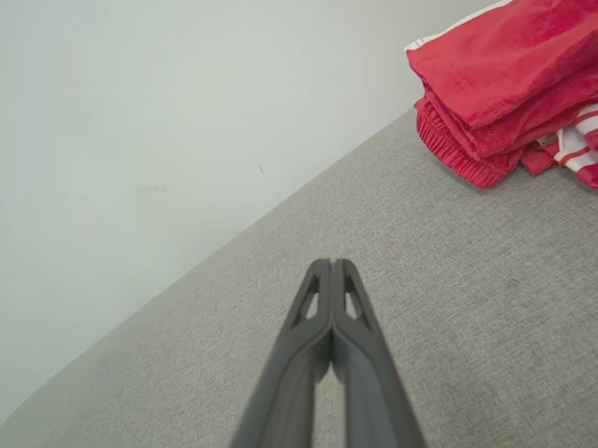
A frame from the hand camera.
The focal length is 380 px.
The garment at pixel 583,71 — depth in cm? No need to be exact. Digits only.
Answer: 16
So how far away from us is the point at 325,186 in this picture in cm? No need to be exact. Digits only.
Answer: 37
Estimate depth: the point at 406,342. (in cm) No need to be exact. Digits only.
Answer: 19
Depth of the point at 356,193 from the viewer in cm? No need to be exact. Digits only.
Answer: 32
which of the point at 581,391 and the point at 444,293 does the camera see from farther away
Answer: point at 444,293
